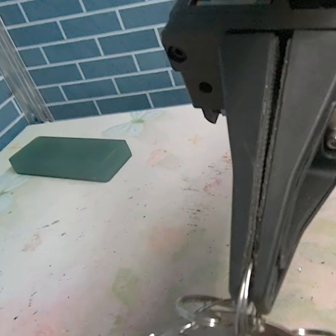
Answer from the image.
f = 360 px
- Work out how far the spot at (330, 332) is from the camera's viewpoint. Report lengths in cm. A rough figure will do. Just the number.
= 29
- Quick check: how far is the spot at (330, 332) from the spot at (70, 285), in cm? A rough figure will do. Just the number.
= 28
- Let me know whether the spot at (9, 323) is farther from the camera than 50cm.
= no
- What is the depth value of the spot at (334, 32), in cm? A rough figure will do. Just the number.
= 9
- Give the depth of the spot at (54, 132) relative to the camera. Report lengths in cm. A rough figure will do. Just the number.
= 76
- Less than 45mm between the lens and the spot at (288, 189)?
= no
